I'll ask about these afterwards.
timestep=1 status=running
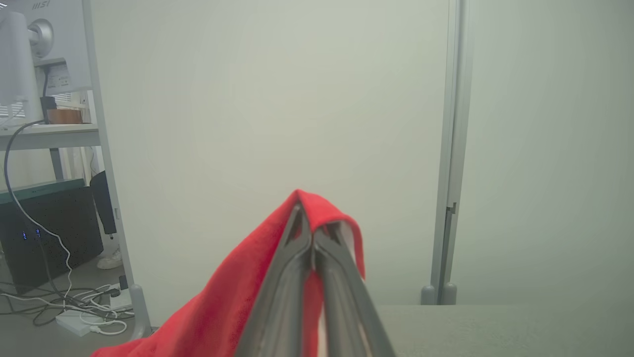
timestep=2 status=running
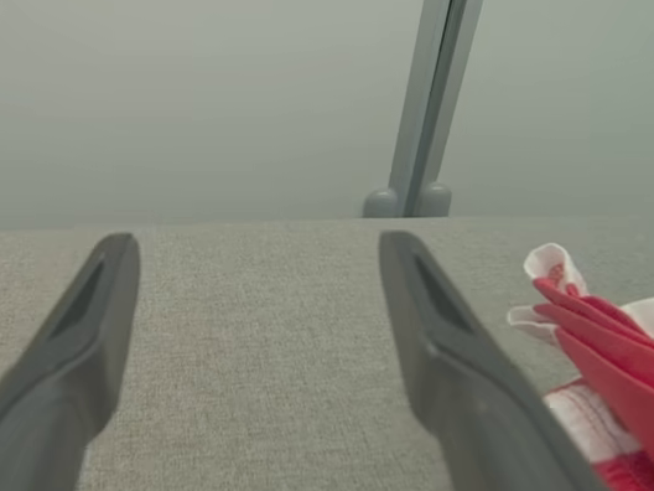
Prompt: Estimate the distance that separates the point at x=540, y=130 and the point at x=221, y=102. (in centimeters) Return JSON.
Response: {"value_cm": 38.6}

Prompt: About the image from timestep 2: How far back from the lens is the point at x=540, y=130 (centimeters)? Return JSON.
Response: {"value_cm": 74.5}

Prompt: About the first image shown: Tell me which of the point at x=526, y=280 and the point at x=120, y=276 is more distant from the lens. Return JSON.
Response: {"value": "point at x=120, y=276"}

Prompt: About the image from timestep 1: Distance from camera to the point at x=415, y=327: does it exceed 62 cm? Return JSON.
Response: {"value": false}

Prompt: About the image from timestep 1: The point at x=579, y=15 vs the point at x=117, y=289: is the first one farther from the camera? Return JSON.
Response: {"value": false}

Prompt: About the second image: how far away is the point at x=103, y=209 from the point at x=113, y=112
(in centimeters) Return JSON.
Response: {"value_cm": 11.1}

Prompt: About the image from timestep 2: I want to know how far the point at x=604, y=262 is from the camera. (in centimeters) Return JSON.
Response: {"value_cm": 38.4}

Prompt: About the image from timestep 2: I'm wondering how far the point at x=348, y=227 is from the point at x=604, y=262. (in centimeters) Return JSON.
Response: {"value_cm": 15.5}

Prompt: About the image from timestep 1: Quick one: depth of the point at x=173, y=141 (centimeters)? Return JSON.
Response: {"value_cm": 69.2}

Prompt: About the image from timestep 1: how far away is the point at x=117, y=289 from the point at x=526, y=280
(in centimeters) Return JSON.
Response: {"value_cm": 172.1}

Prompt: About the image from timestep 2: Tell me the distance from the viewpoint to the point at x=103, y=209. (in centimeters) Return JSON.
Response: {"value_cm": 64.1}

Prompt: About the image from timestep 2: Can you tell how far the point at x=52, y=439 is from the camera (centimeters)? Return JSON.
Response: {"value_cm": 6.8}

